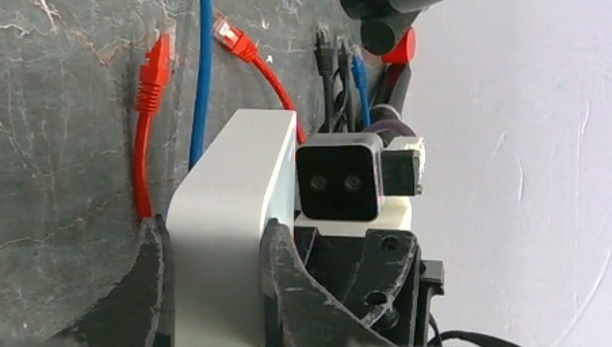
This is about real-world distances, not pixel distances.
The spot at (x=385, y=38) lies at a distance from the spot at (x=539, y=217) of about 36.2 cm.
As far as I can tell, the spot at (x=539, y=217) is 83.8 cm from the camera.
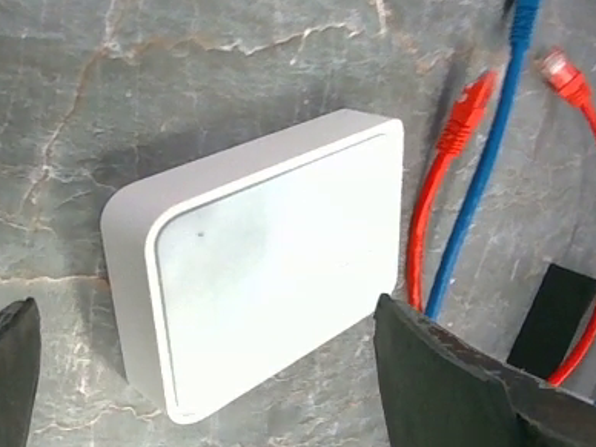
The spot at (x=547, y=334) lies at a distance from the spot at (x=489, y=347) of about 4.1 cm.
As far as I can tell, the spot at (x=507, y=20) is 29.8 cm from the camera.
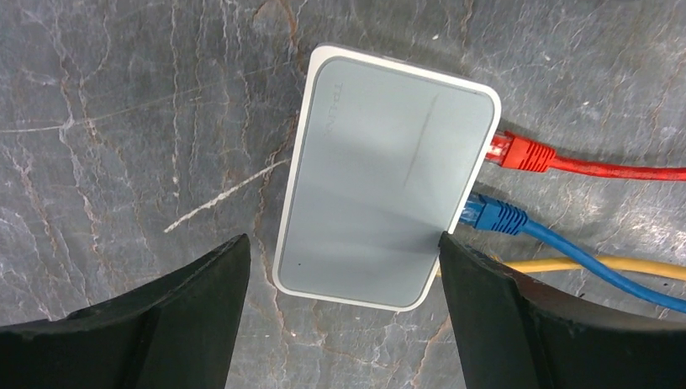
The spot at (x=271, y=84) lies at a distance from the spot at (x=678, y=245) of about 21.4 cm.
As far as I can tell, the spot at (x=418, y=98) is 12.4 cm from the camera.
